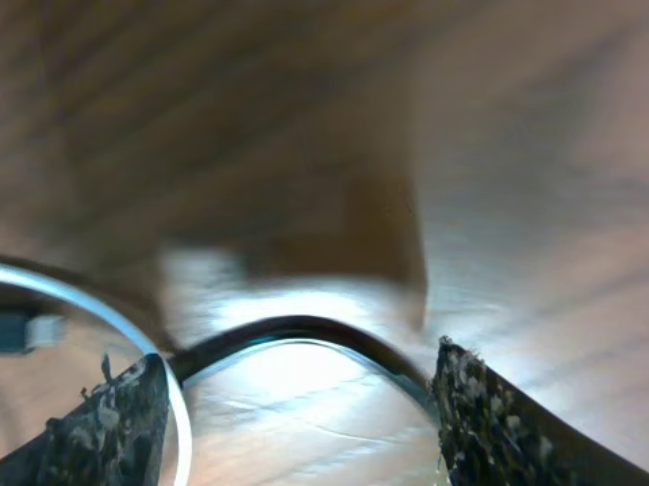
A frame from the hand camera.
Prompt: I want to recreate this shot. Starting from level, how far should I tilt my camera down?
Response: 64 deg.

